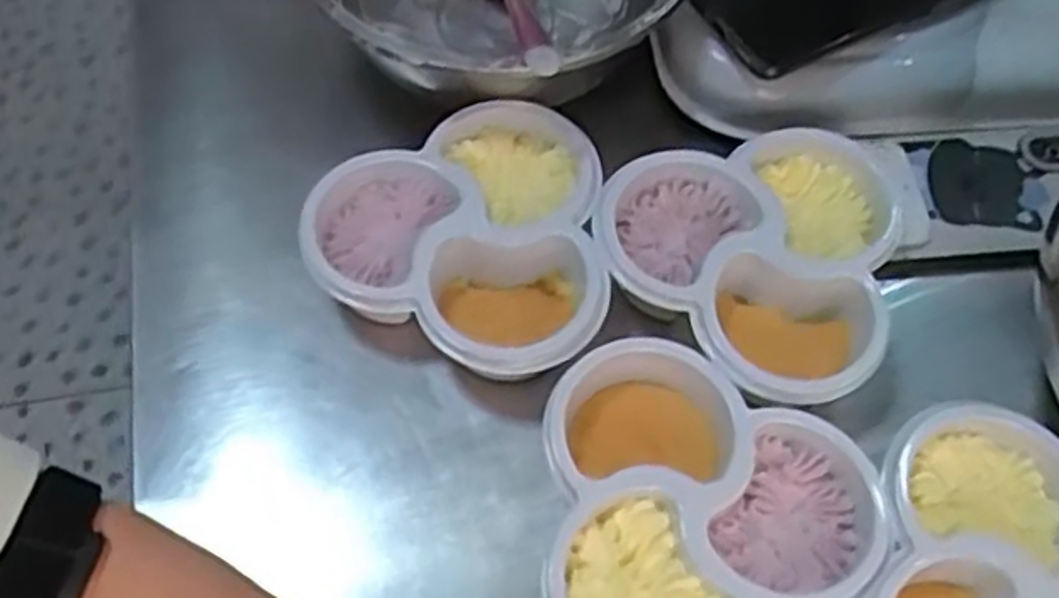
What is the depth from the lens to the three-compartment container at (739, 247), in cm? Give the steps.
Edges: (593, 236), (900, 236)
Actual size across the view ≈ 14.3 cm
Size in pixels = 900 − 593 = 307 px
Focal length ≈ 970 px
Depth = focal length × actual size / size in pixels = 970 × 14.3 / 307 = 45.2 cm
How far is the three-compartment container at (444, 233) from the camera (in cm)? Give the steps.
Edges: (299, 249), (596, 249)
Actual size across the view ≈ 14.0 cm
Size in pixels = 596 − 299 = 297 px
Depth = focal length × actual size / size in pixels = 970 × 14.0 / 297 = 45.7 cm
